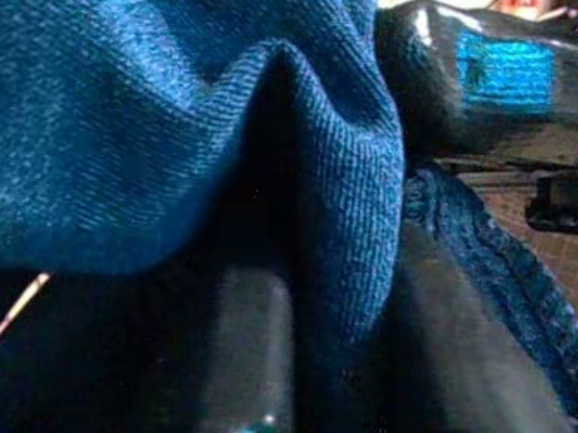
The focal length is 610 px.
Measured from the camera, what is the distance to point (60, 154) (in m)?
0.065

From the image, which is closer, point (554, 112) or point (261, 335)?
point (261, 335)

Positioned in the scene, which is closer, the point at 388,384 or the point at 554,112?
the point at 388,384

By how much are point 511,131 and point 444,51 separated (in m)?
0.019

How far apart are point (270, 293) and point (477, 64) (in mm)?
52

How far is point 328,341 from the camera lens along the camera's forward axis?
6.9 cm

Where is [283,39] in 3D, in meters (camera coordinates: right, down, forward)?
(-0.001, -0.021, 0.072)

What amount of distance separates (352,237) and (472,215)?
0.045m

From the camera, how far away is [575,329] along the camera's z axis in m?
0.103

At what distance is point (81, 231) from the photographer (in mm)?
67

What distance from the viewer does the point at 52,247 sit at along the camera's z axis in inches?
2.64

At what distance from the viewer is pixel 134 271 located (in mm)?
71

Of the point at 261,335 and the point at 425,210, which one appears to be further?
the point at 425,210

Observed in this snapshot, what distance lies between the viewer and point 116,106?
65mm

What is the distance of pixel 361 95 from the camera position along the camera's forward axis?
0.239 ft

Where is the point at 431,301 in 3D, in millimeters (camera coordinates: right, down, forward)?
(16, 9, 68)

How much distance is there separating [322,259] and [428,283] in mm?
13

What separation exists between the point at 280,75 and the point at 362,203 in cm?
1.8

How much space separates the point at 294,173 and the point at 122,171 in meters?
0.020

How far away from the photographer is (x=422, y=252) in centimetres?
7.7

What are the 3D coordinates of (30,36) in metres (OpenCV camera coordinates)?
(-0.028, -0.020, 0.064)
